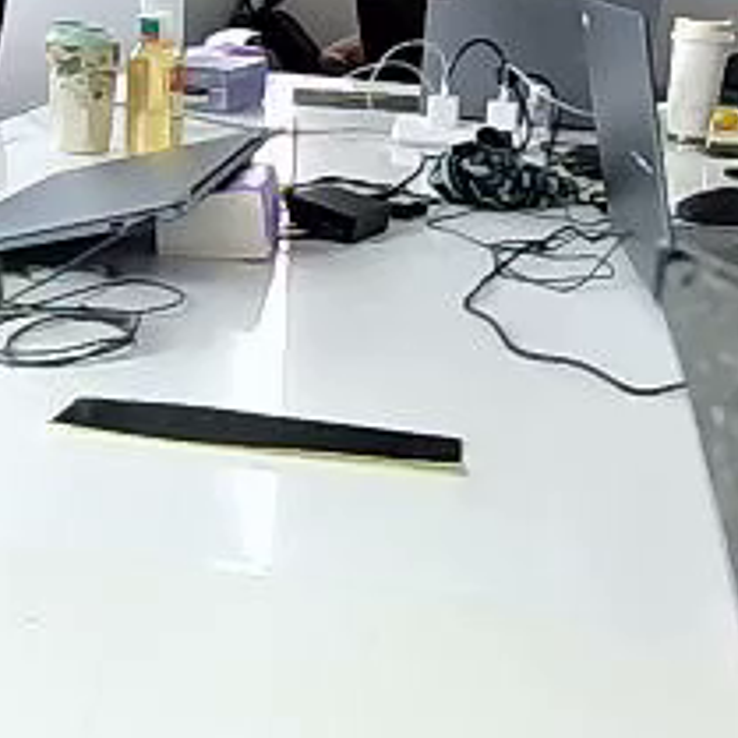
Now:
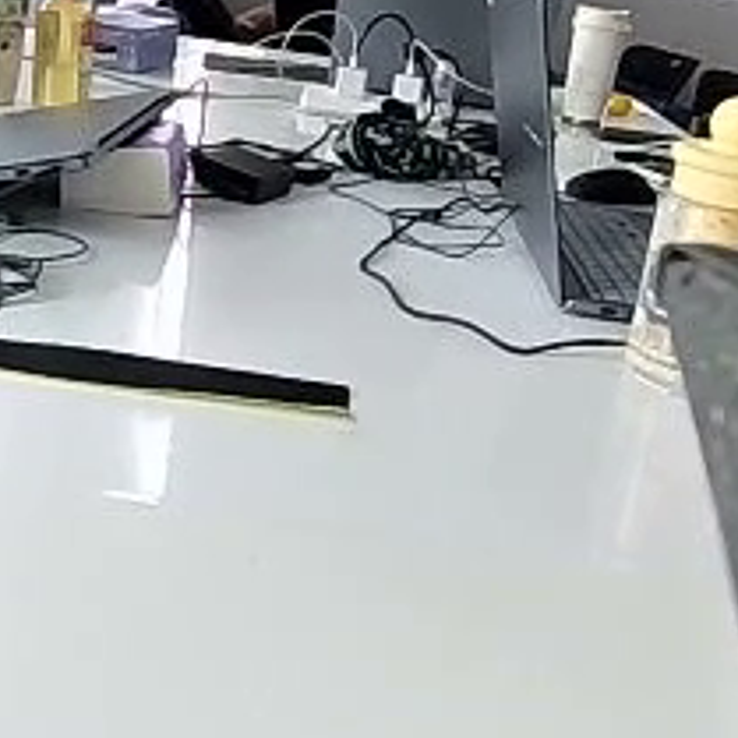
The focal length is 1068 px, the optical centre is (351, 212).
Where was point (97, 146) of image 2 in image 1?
[190, 193]
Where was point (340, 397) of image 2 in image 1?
[452, 450]
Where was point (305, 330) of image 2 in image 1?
[409, 376]
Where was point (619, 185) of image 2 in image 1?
[734, 205]
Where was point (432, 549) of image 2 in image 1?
[561, 618]
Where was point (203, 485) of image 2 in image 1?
[305, 548]
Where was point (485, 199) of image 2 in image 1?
[591, 227]
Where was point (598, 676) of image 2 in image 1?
out of view
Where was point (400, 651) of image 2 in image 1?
out of view
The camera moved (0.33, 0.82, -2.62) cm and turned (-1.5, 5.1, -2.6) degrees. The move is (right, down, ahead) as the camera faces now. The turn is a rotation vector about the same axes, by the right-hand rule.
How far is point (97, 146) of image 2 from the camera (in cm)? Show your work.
In image 1: (190, 193)
Lens distortion: small
Corrected for the turn = (190, 193) rotated by (1.5, -5.1, 2.6) degrees = (93, 155)
Disparity in y = 155 - 146 = 9 px, too small to triangulate
Estimated depth ≈ 80.3 cm
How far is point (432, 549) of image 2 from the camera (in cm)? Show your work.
In image 1: (561, 618)
Lens distortion: small
Corrected for the turn = (561, 618) rotated by (1.5, -5.1, 2.6) degrees = (445, 588)
Disparity in y = 588 - 549 = 39 px
Pixels from centre = 588 - 212 = 376 px
Depth = (focal length × move down - pixels from centre × move ahead) / disparity = (1068 × 0.82 - 376 × (-2.62)) / 39 = (875.76 - (-985.12)) / 39 = 1860.88 / 39 = 47.7 cm
